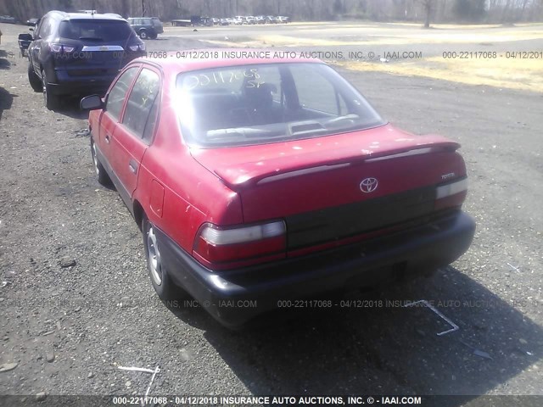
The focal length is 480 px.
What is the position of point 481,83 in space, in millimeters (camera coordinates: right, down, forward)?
(6548, -3743, 14953)

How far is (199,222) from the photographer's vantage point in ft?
8.23

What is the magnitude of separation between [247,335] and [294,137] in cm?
132

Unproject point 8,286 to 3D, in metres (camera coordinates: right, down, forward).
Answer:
(-1.99, 0.63, 3.63)

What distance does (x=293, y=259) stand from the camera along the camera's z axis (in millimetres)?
2570

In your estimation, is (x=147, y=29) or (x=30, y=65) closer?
(x=30, y=65)

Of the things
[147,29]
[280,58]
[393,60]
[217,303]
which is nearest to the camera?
[217,303]

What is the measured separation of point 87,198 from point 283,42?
29729 millimetres

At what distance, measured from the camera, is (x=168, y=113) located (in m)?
3.19

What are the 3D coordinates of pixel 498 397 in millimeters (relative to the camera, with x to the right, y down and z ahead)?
(1198, 1023, 2531)

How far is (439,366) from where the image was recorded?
275 centimetres

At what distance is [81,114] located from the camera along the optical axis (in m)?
9.55

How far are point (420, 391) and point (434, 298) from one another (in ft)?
3.13

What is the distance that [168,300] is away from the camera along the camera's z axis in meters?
3.29

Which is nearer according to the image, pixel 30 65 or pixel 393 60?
pixel 30 65

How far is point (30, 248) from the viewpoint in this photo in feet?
13.8

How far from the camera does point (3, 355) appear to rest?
2904 millimetres

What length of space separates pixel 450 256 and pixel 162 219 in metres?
1.81

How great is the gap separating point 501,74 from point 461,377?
56.0 feet

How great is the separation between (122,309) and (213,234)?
4.31 feet

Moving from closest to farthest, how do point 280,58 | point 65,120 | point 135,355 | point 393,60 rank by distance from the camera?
point 135,355 < point 280,58 < point 65,120 < point 393,60

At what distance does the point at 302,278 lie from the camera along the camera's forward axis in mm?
2521

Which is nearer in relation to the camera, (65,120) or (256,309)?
(256,309)
